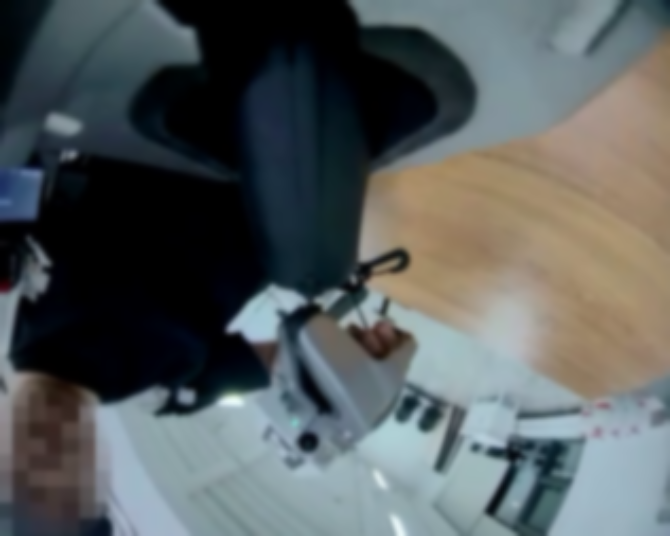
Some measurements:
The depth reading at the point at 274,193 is 3.5 inches.
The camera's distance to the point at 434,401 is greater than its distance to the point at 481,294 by 136.9 inches.
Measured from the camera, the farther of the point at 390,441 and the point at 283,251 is the point at 390,441.
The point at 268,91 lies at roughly 2.4 inches from the camera.
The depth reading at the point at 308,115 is 2.7 inches.
